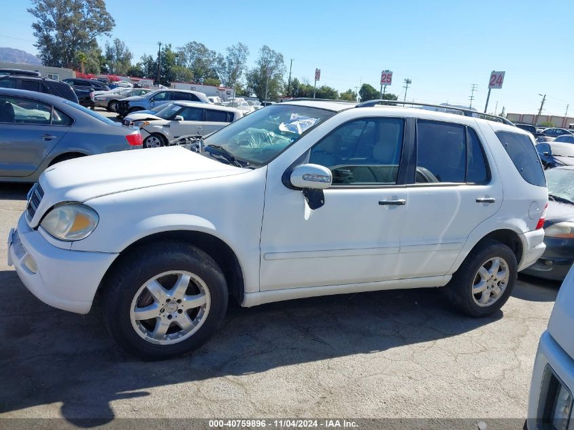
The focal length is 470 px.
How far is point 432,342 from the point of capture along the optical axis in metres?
3.94

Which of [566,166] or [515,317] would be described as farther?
[566,166]

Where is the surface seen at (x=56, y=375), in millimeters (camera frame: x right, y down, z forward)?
(-1447, 1005, 2952)

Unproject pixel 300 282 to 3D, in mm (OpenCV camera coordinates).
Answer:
(99, 505, 3539)

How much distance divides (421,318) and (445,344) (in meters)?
0.50

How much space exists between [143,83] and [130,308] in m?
63.5

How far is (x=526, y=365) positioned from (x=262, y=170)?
2.58 m

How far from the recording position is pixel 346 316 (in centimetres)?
422

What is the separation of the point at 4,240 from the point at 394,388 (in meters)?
4.34

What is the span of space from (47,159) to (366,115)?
5049mm

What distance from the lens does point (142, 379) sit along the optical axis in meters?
3.01

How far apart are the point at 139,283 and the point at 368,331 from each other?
2.00 m

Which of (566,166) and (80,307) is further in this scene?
(566,166)

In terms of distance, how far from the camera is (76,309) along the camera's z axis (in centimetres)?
295

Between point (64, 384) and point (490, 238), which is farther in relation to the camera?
point (490, 238)

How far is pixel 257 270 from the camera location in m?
3.33

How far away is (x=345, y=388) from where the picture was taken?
3.16 metres

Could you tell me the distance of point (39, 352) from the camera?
10.4 ft

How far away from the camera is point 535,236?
4556mm

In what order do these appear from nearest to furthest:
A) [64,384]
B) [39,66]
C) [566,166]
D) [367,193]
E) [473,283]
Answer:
[64,384] < [367,193] < [473,283] < [566,166] < [39,66]

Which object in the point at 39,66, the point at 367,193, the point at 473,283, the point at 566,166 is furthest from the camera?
the point at 39,66

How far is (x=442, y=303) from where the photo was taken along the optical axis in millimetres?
4794

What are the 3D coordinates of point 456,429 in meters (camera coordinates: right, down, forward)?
(1.04, 1.31, 2.88)
